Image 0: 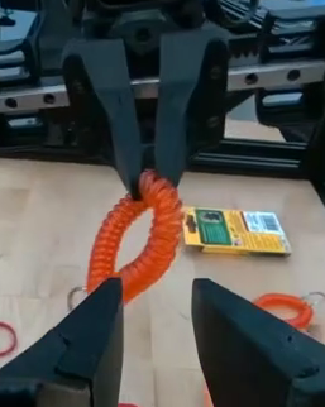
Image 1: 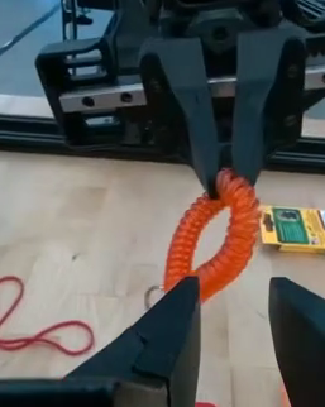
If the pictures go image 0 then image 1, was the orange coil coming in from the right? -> no
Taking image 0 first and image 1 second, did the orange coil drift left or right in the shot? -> right
